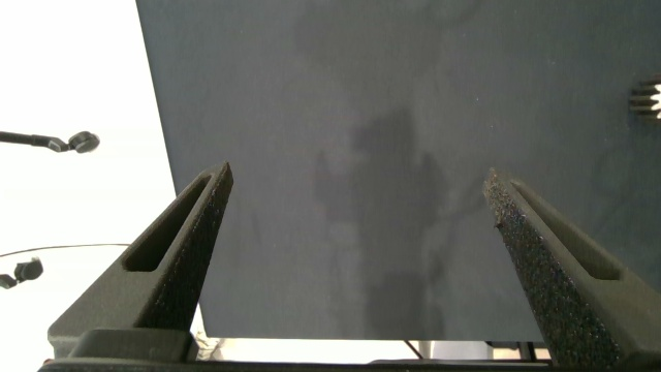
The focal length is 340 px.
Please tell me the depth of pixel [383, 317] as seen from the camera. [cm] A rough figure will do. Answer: That's 36 centimetres.
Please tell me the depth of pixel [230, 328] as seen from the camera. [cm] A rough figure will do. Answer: That's 40 centimetres.
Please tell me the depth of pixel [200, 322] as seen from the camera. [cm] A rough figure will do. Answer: That's 40 centimetres.
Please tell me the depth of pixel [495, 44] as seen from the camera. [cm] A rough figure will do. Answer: That's 29 centimetres.
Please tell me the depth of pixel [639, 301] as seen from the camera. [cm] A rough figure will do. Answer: That's 7 centimetres.
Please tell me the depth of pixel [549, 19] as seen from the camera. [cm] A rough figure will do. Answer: That's 28 centimetres.
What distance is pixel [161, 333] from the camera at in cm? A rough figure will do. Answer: Estimated at 6 centimetres.
